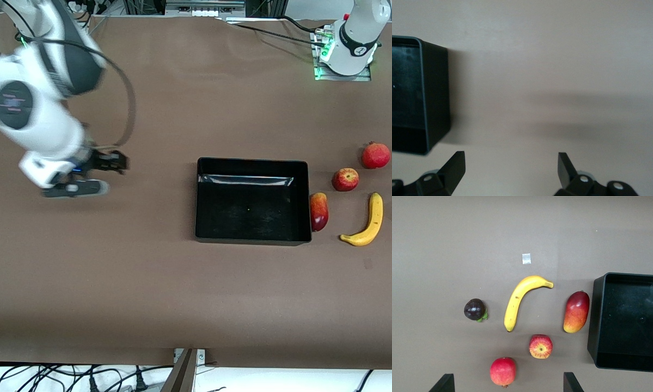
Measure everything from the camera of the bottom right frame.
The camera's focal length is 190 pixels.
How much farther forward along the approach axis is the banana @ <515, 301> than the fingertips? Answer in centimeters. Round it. approx. 36 centimeters
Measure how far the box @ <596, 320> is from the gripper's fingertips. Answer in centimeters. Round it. approx. 38 centimeters
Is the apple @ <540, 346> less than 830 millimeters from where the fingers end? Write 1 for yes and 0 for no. 1
